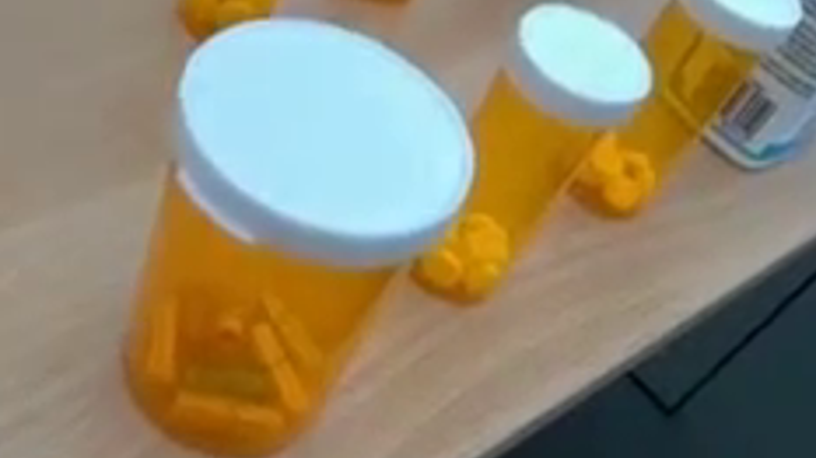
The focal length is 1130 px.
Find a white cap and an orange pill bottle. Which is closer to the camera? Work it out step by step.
White cap: pixel (576, 68), depth ≈ 19.8 cm
Orange pill bottle: pixel (320, 176), depth ≈ 15.7 cm
Comparison: 15.7 < 19.8
Answer: orange pill bottle
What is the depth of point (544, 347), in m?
0.241
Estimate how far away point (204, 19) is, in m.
0.270
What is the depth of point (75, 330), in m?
0.211
